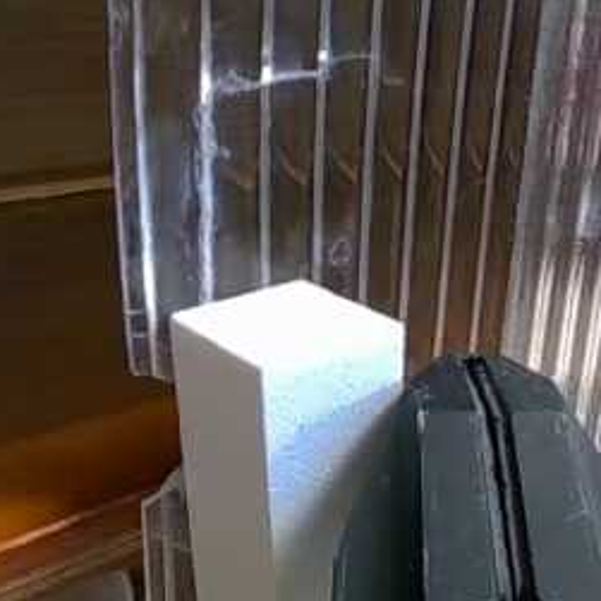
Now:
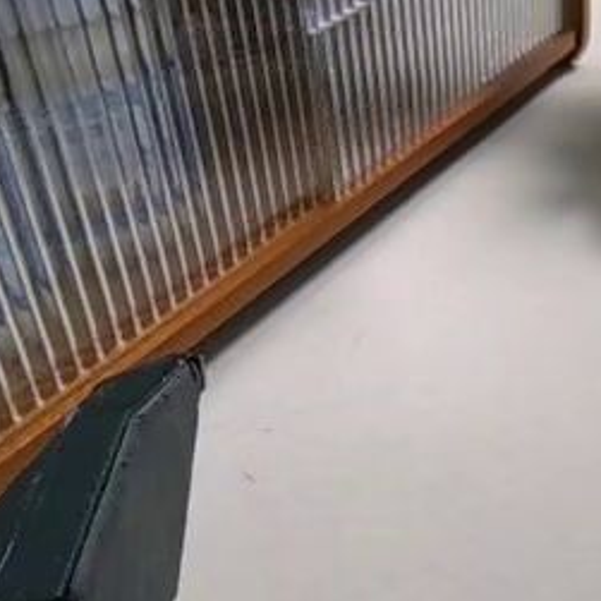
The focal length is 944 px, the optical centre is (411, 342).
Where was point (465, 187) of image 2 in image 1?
out of view
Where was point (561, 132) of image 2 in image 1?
out of view
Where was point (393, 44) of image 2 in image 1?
out of view
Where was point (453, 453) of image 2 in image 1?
out of view
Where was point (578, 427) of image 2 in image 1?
out of view
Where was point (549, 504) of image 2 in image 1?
out of view
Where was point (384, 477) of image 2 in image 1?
out of view
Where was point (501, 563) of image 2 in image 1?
out of view
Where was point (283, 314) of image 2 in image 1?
out of view
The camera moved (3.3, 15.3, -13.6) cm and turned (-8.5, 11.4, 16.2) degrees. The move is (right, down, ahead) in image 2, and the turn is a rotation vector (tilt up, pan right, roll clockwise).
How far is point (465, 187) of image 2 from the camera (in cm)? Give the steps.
Same point in image 1: out of view, so can't triangulate
Depth by eye ≈ 41.9 cm
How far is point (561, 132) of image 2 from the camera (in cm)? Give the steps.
Same point in image 1: out of view, so can't triangulate
Depth by eye ≈ 45.8 cm
